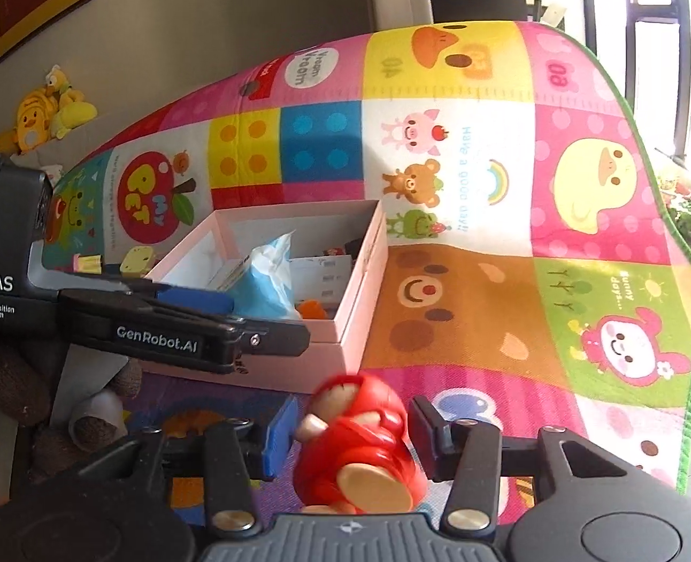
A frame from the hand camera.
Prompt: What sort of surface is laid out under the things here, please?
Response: A colourful mat with cartoon pictures

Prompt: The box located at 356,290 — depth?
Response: 293 millimetres

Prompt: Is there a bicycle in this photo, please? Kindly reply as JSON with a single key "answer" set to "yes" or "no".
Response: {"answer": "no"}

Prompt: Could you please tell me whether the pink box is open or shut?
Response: It's open

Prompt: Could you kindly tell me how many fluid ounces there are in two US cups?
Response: 16 fluid ounces

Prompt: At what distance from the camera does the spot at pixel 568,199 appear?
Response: 428 millimetres

